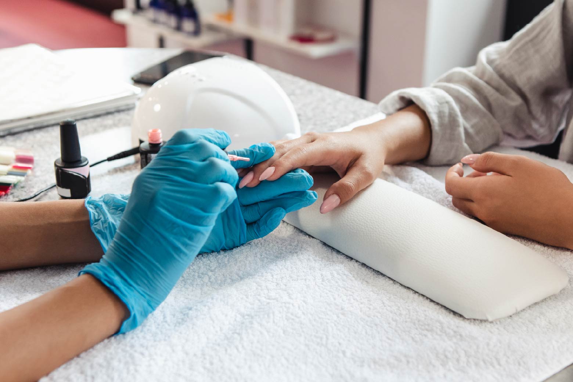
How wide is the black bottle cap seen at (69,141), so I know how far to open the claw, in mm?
19 mm.
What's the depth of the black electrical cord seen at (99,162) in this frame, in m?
0.910 m.
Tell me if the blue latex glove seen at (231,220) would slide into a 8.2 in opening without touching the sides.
Yes.
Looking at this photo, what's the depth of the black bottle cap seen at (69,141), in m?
0.805 m.
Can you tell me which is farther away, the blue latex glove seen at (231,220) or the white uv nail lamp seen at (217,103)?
The white uv nail lamp.
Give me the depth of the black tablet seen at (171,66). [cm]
118.3 cm.
